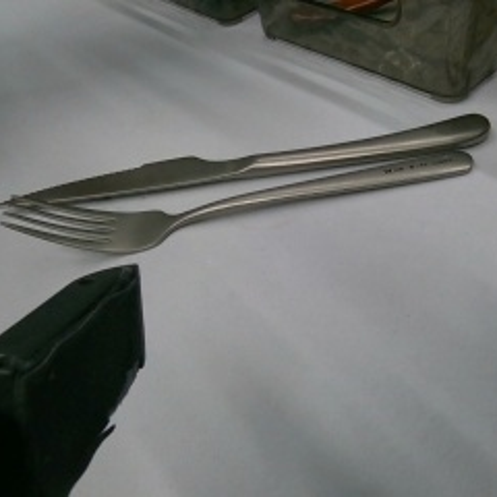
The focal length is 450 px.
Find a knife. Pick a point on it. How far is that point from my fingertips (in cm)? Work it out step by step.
Where the fingertips would meet: pixel (337, 275), depth ≈ 11.2 cm
Knife: pixel (452, 133), depth ≈ 19.8 cm
Ahead = object depth - fingertip depth = 19.8 - 11.2 = 8.6 cm
Right of the fingertips ≈ 5.7 cm
Down from the fingertips ≈ -5.7 cm
Distance = √(ahead² + right² + down²) = √(8.6² + 5.7² + (-5.7)²) = 11.8 cm
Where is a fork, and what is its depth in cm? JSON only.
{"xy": [108, 232], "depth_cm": 19.6}
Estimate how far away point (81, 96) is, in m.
0.284
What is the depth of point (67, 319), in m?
0.066
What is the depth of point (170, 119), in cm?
25.0
